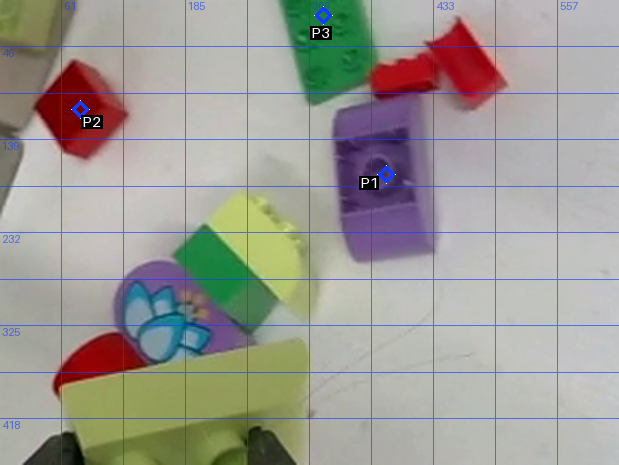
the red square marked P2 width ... 3.7 cm
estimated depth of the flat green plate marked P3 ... 34.7 cm
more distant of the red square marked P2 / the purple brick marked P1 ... the red square
